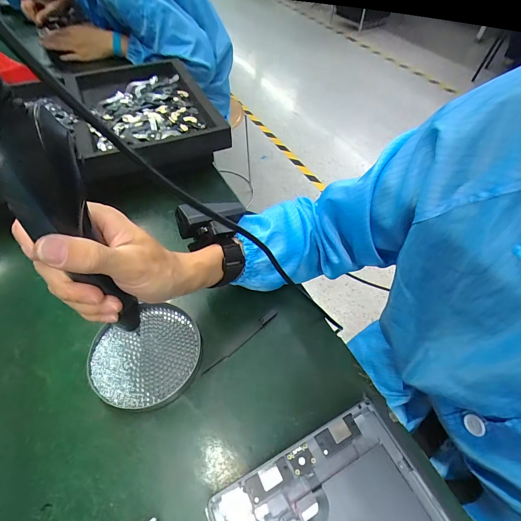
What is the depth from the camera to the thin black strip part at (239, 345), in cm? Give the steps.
Edges: (202, 375), (276, 309)
Actual size across the view ≈ 11.6 cm
Apparent size = √((276 − 202)² + (375 − 309)²) = 99 px
Focal length ≈ 300 px
Depth = focal length × actual size / apparent size = 300 × 11.6 / 99 = 35.2 cm
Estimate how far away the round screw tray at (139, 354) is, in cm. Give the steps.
Edges: (87, 357), (200, 357)
Actual size across the view ≈ 12.4 cm
Apparent size = 200 − 87 = 113 px
Depth = focal length × actual size / apparent size = 300 × 12.4 / 113 = 32.9 cm
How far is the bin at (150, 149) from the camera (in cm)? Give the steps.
Edges: (77, 145), (226, 121)
Actual size across the view ≈ 26.6 cm
Apparent size = √((226 − 77)² + (145 − 121)²) = 151 px
Depth = focal length × actual size / apparent size = 300 × 26.6 / 151 = 52.8 cm
